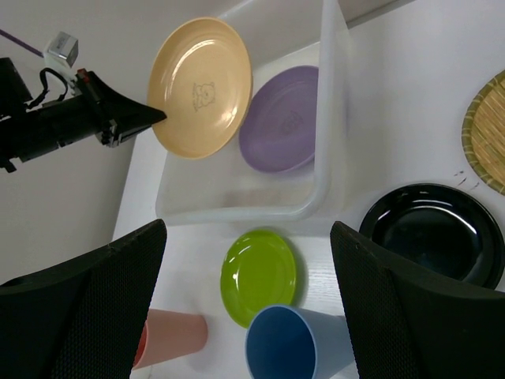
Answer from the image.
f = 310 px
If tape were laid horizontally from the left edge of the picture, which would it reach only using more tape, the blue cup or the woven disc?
The woven disc.

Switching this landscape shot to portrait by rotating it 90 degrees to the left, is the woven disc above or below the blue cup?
Above.

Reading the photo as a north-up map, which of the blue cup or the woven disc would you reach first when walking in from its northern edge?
The woven disc.

